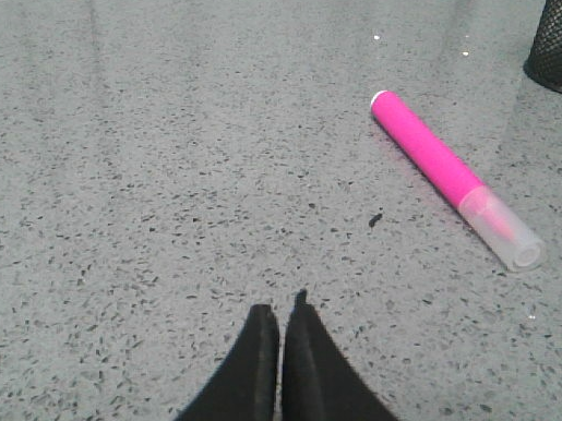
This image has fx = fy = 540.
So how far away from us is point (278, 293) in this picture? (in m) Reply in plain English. From the lens, point (278, 293) is about 0.186 meters away.
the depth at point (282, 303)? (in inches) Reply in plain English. The distance from the camera to point (282, 303) is 7.2 inches.
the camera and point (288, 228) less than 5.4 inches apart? no
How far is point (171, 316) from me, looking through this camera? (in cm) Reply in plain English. The z-distance from the camera to point (171, 316) is 17.7 centimeters.
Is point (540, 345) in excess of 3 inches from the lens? yes
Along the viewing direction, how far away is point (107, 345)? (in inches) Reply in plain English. The distance between the lens and point (107, 345) is 6.6 inches.
